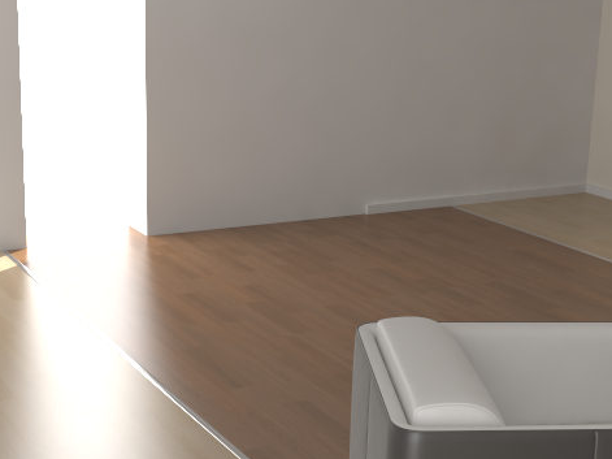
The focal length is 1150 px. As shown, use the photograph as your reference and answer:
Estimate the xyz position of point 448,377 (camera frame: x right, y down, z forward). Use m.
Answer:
(0.33, 0.34, 2.66)

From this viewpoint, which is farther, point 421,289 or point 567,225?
point 567,225

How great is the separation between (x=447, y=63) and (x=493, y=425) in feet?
17.1

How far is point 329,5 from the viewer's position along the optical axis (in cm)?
699

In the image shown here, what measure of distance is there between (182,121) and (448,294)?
1953 millimetres

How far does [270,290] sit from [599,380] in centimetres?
270

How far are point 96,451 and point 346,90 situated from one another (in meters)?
3.79

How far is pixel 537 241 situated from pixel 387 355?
13.6 feet

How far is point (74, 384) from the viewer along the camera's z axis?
446 centimetres

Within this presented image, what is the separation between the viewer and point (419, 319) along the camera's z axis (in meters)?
3.09

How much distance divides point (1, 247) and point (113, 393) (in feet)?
7.29

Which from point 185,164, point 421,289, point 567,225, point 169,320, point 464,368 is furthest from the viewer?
point 567,225

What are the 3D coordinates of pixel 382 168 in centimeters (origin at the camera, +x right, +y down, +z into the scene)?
(50, -39, 744)

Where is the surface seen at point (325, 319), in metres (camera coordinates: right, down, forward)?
(0.09, 0.41, 5.32)

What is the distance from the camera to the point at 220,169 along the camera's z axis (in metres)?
6.87

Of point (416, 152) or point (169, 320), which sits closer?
point (169, 320)

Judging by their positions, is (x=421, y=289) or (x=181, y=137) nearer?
(x=421, y=289)

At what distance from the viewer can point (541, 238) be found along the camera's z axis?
22.7 feet

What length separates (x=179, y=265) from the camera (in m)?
6.13

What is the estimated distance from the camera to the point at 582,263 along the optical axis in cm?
640

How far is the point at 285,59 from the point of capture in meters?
6.92

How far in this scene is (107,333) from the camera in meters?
5.05

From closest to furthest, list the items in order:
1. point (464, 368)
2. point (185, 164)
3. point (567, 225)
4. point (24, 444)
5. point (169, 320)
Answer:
point (464, 368), point (24, 444), point (169, 320), point (185, 164), point (567, 225)
